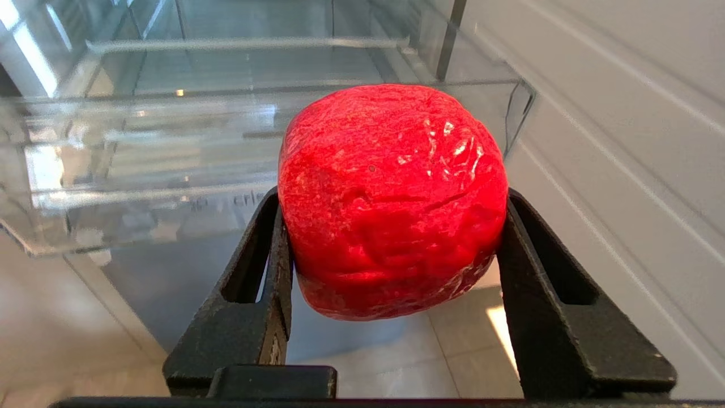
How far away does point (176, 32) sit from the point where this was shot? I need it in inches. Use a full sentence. The distance between the lens and point (176, 32) is 23.2 in.
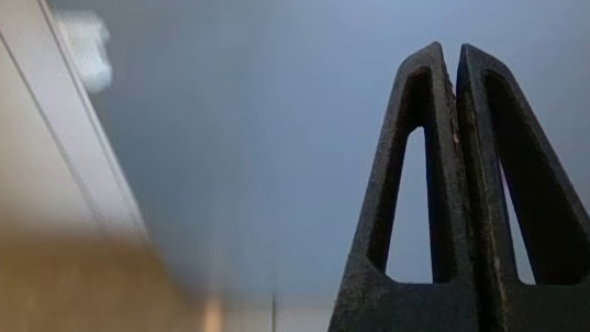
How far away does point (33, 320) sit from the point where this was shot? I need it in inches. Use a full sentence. The distance between the lens and point (33, 320) is 46.2 in.
